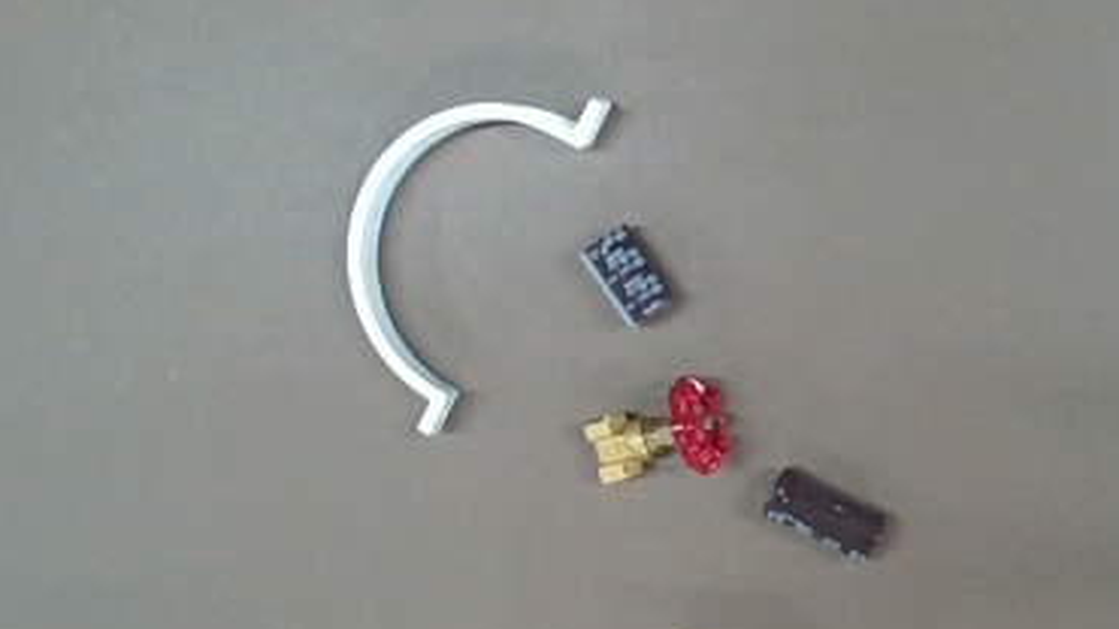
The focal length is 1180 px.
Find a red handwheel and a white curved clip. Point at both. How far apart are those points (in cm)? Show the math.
Red handwheel: pixel (697, 415), depth ≈ 60.2 cm
White curved clip: pixel (379, 189), depth ≈ 61.2 cm
Gap across the image ≈ 20.5 cm
Depth gap = 61.2 − 60.2 = 1.0 cm
Straight-line distance = √(gap across the image² + depth gap²) = √(20.5² + 1.0²) = 20.5 cm
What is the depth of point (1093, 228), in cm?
60.6
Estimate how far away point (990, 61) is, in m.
0.592
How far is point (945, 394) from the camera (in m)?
0.630
